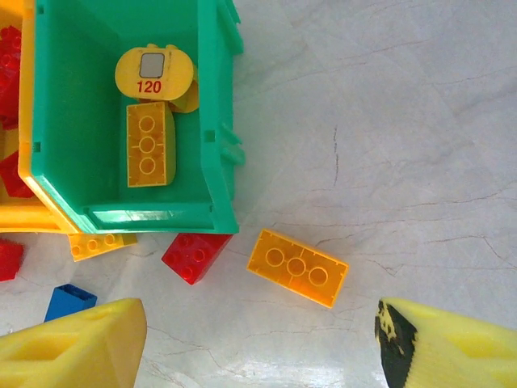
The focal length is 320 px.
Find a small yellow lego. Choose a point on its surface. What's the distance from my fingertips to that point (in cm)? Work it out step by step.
Where the fingertips would meet: at (259, 314), depth ≈ 9.3 cm
Small yellow lego: at (95, 245), depth ≈ 25.1 cm
Forward = object depth - fingertip depth = 25.1 - 9.3 = 15.8 cm
Right of the fingertips ≈ -12.8 cm
Down from the fingertips ≈ 0.5 cm
Total distance = √(forward² + right² + down²) = √(15.8² + (-12.8)² + 0.5²) = 20.3 cm
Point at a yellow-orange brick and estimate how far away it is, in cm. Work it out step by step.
Position in the image: (148, 144)
Opposite edges: (150, 102), (151, 186)
Size in the image = √((151 - 150)² + (186 - 102)²) = 84 px
Real size ≈ 6.4 cm
Depth = focal length · real size / size in the image = 320 · 6.4 / 84 = 24.4 cm
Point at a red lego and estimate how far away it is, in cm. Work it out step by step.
Position in the image: (196, 255)
Opposite edges: (177, 235), (213, 262)
Size in the image = √((213 - 177)² + (262 - 235)²) = 45 px
Real size ≈ 3.3 cm
Depth = focal length · real size / size in the image = 320 · 3.3 / 45 = 23.5 cm
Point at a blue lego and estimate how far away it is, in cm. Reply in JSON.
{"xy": [69, 301], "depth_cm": 25.9}
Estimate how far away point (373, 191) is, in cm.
23.0
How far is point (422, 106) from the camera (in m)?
0.226
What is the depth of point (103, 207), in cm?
22.1
